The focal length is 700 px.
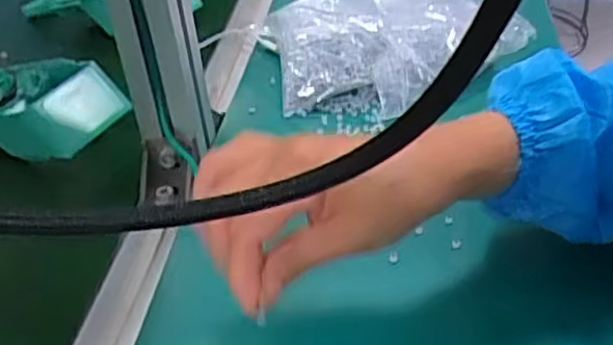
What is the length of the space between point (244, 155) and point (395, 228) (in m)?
0.087

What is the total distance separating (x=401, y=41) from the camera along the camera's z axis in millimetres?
591

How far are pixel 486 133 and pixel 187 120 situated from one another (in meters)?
0.232

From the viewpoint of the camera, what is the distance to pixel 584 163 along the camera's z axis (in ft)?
1.212

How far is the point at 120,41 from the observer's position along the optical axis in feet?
1.581

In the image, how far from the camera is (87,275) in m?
0.548

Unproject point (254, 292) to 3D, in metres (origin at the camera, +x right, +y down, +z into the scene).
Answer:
(-0.025, 0.058, 0.347)

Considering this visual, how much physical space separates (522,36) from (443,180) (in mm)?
334

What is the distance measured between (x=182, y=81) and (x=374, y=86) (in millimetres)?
172

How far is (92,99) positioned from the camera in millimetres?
566

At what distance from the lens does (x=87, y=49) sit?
32.12 inches

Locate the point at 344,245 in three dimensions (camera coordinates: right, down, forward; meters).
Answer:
(0.019, 0.037, 0.352)

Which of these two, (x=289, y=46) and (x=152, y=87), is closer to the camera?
(x=152, y=87)

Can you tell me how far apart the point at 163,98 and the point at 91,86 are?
0.306ft

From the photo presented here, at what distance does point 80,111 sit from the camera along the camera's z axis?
55.8 cm

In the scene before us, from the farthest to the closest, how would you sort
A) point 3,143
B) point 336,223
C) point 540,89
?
point 3,143, point 540,89, point 336,223

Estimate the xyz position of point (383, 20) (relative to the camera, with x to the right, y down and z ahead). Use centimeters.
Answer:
(6.8, -13.4, 60.4)

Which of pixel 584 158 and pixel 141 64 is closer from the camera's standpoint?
pixel 584 158

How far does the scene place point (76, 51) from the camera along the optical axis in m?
0.832

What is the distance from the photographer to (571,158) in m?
0.368

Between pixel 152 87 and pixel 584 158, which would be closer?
pixel 584 158

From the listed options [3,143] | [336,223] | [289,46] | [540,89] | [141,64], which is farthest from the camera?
[289,46]

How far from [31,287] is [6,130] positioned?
116 mm
